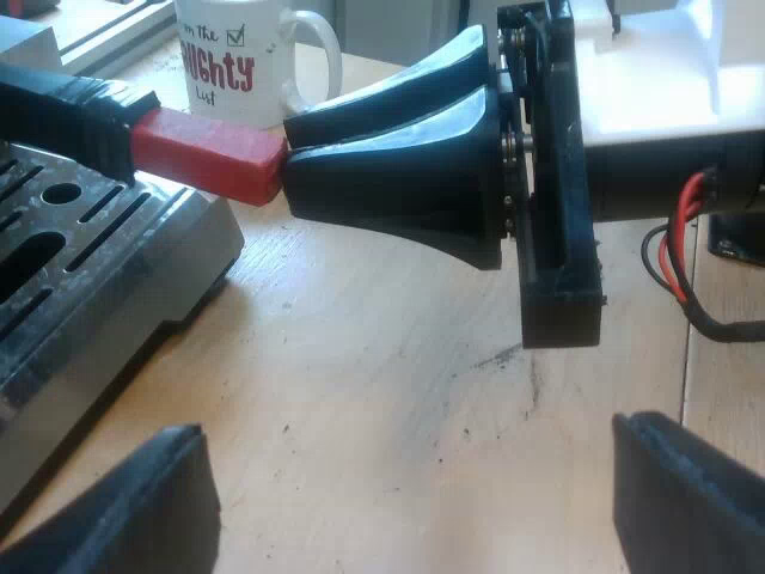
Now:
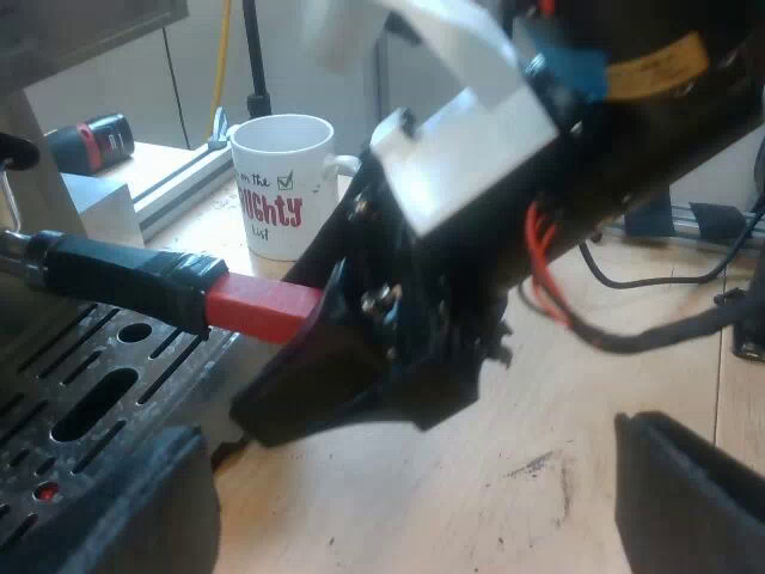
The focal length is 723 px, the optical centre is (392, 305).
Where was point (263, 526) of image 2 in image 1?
[210, 411]
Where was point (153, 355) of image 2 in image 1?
[83, 219]
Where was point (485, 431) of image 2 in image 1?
[452, 320]
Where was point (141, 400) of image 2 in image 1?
[69, 267]
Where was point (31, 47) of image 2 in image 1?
out of view
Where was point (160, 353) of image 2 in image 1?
[91, 217]
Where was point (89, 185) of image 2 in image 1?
[7, 27]
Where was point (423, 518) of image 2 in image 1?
[385, 407]
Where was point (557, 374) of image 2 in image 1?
hidden
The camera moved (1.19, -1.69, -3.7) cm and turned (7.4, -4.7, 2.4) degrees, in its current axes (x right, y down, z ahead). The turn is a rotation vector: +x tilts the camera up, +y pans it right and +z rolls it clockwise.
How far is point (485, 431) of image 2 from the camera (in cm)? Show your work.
Same point in image 1: (452, 320)
Lens distortion: small
With the camera's turn undone = (452, 320) rotated by (-7.4, 4.7, -2.4) degrees = (516, 411)
Disparity in x = 516 - 485 = 31 px
Pixels from centre = 516 - 392 = 124 px
Depth = (focal length * move right - pixels from centre * move ahead) / disparity = (723 * 1.19 - 124 * (-3.7)) / 31 = (860.37 - (-458.8)) / 31 = 1319.17 / 31 = 42.6 cm
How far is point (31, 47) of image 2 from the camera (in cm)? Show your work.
Same point in image 1: out of view, so can't triangulate
Depth ~ 27.8 cm
